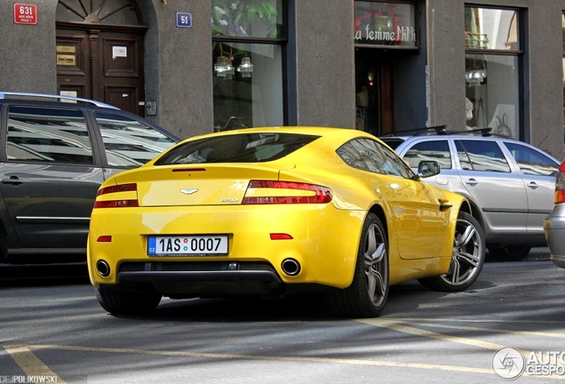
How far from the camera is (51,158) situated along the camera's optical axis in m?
16.2

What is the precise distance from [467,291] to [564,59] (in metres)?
21.0

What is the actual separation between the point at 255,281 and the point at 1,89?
14235 mm

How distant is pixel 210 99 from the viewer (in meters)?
27.7

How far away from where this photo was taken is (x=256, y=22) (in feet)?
95.8

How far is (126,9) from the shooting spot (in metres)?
27.3

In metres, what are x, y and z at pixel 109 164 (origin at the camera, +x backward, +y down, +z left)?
(-16.70, -0.26, 1.64)

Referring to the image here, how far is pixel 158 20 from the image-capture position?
2678cm

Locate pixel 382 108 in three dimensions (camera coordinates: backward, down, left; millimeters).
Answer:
(-33099, -1560, -1877)

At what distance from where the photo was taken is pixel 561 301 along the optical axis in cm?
1358

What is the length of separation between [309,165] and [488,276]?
18.9 feet

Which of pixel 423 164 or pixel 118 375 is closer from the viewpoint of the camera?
pixel 118 375

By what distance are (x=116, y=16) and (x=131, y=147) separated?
10.3 meters

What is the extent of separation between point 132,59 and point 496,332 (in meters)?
17.4

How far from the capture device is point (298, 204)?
1127cm

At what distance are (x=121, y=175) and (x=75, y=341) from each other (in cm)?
180

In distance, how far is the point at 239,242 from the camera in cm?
1128

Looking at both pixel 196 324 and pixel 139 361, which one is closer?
pixel 139 361

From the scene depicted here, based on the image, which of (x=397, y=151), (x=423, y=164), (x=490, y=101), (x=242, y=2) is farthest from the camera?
(x=490, y=101)

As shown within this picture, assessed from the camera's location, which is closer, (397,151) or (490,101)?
(397,151)

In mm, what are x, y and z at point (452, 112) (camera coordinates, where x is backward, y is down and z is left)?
(-32366, -1461, -3125)

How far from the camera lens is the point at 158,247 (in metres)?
11.6

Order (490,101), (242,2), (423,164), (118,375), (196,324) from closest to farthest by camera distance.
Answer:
(118,375) → (196,324) → (423,164) → (242,2) → (490,101)
